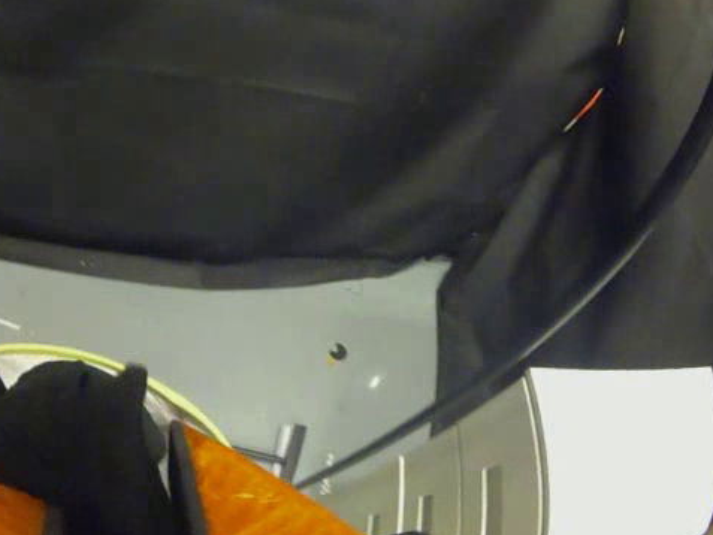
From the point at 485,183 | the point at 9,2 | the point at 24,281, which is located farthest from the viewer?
the point at 485,183

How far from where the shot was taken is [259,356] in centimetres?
97.8

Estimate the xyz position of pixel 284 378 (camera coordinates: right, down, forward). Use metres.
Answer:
(-0.134, 0.256, 0.961)

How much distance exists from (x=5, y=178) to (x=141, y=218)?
316 millimetres

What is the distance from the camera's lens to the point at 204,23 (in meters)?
0.683

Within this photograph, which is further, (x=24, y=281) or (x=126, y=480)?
(x=24, y=281)

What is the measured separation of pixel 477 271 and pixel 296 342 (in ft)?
1.590

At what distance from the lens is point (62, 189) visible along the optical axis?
0.832 m

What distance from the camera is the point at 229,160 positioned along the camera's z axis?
2.982 ft

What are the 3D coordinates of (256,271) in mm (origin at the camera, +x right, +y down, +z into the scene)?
(-237, 10, 1122)

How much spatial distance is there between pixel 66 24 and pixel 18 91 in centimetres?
18.1

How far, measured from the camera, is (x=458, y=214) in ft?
3.899

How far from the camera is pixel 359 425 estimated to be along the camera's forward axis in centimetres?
95.0

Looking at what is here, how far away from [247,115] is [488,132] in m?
0.534

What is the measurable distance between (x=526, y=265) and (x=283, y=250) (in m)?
0.580

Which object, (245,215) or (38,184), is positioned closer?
(38,184)

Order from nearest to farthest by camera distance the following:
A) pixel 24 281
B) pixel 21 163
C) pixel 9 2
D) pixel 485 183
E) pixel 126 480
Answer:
pixel 126 480 → pixel 9 2 → pixel 21 163 → pixel 24 281 → pixel 485 183

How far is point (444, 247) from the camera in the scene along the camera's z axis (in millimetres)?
1266

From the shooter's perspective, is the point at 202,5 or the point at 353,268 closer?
the point at 202,5

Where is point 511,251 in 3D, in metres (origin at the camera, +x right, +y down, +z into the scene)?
(0.373, -0.032, 1.096)

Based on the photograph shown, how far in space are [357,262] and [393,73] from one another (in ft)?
1.755

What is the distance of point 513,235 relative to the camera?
1093mm

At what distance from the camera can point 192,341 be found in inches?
37.24
